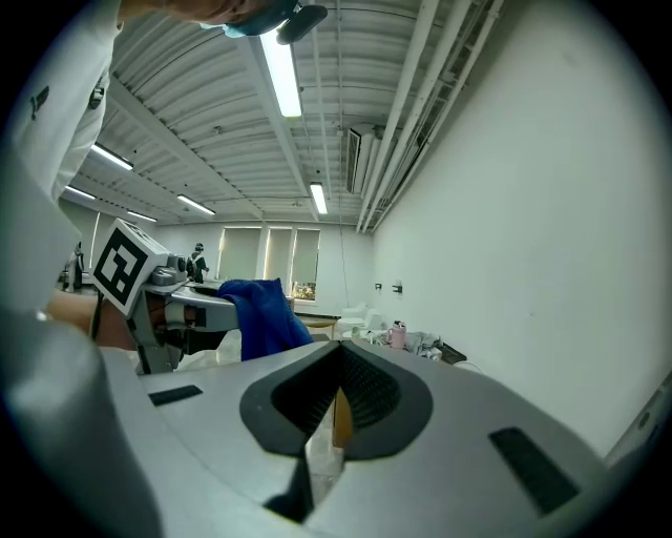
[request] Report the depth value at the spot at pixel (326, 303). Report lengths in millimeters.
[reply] 4163 mm
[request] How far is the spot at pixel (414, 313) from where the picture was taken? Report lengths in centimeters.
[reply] 166.9 cm
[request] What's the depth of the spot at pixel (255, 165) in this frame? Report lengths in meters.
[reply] 2.205 m
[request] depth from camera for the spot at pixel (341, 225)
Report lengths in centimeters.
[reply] 441.8 cm
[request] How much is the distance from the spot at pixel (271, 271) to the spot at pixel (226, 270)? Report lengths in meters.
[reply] 1.407 m
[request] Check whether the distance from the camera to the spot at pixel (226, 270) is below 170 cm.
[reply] no
